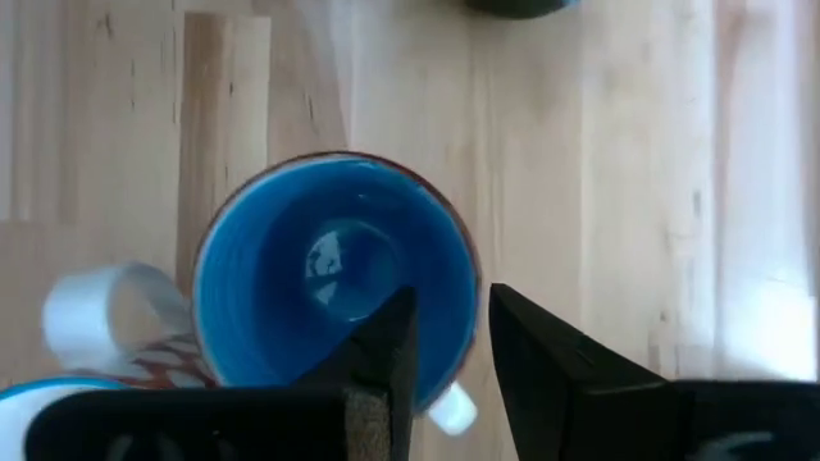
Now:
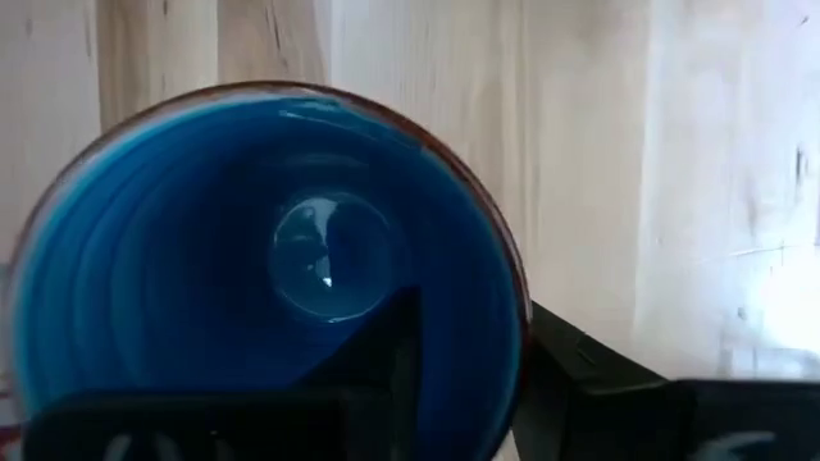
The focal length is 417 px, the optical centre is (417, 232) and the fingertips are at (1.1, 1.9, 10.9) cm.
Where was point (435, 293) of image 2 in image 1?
[428, 291]
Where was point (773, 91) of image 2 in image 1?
[673, 151]
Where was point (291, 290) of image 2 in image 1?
[319, 296]
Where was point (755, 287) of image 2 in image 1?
[672, 295]
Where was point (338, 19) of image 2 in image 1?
[357, 100]
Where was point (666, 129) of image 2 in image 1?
[598, 178]
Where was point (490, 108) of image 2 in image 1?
[466, 161]
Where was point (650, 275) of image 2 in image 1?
[591, 289]
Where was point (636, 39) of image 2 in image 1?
[571, 114]
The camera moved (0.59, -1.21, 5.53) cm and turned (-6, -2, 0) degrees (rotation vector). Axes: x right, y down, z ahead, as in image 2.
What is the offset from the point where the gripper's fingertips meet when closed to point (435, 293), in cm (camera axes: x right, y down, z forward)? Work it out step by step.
Same point in image 1: (428, 291)
Lens distortion: small
With the camera's turn undone = (428, 291) rotated by (6, 2, 0) degrees = (442, 247)
Parallax in y = 247 - 293 = -46 px
Pixels from centre = 247 - 232 = 15 px
Depth = (focal length * move down - pixels from centre * move ahead) / parallax = (417 * (-1.21) - 15 * 5.53) / (-46) = (-504.57 - 82.95) / (-46) = -587.52 / (-46) = 12.8 cm
Right of the camera = (x - centre x) * depth / focal length = (435 - 417) * 12.8 / 417 = 0.6 cm
Down from the camera = (y - centre y) * depth / focal length = (293 - 232) * 12.8 / 417 = 1.9 cm
From the fingertips = (right, down, depth) - fingertips = (0.6, 1.9, 12.8) - (1.1, 1.9, 10.9) = (-0.5, 0.0, 1.9) cm
Is that point where the fingertips would close? no
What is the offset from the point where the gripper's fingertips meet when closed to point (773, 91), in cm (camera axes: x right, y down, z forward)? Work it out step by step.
Same point in image 1: (673, 151)
Lens distortion: small
With the camera's turn undone = (673, 151) rotated by (6, 2, 0) degrees = (701, 102)
Parallax in x = 701 - 773 = -72 px
Pixels from centre = 701 - 417 = 284 px
Depth = (focal length * move right - pixels from centre * move ahead) / parallax = (417 * 0.59 - 284 * 5.53) / (-72) = (246.03 - 1570.52) / (-72) = -1324.49 / (-72) = 18.4 cm
Right of the camera: about 16.0 cm
Down from the camera: about -6.3 cm
From the fingertips = (right, down, depth) - fingertips = (16.0, -6.3, 18.4) - (1.1, 1.9, 10.9) = (14.9, -8.2, 7.5) cm
Is that point where the fingertips would close? no
